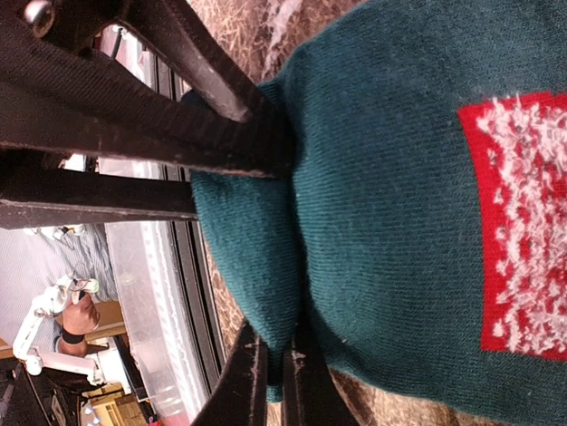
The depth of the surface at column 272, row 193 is 71 mm.
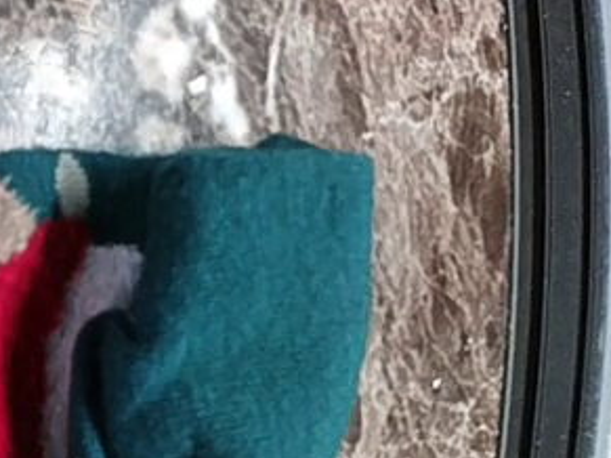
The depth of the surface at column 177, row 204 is 78 mm.
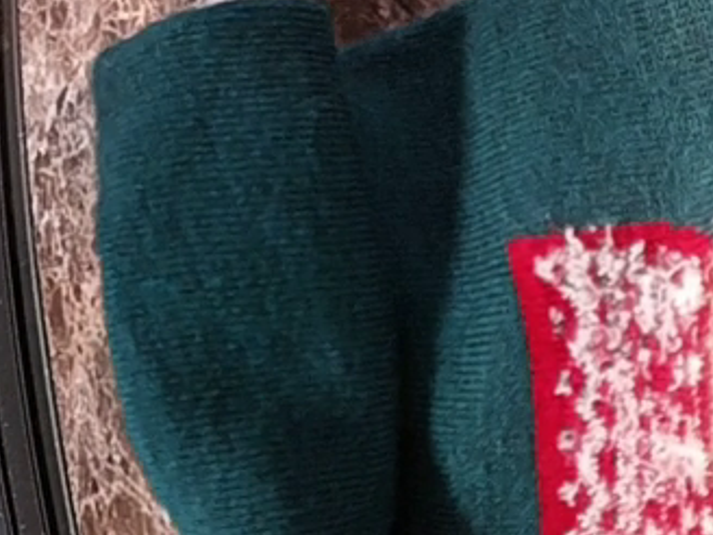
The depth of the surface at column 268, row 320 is 69 mm.
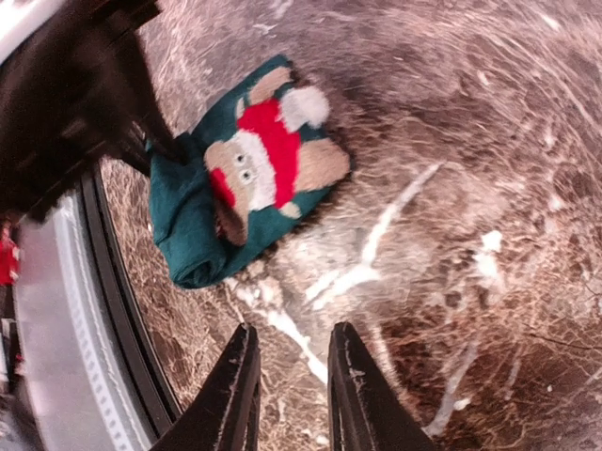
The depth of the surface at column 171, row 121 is 195 mm.
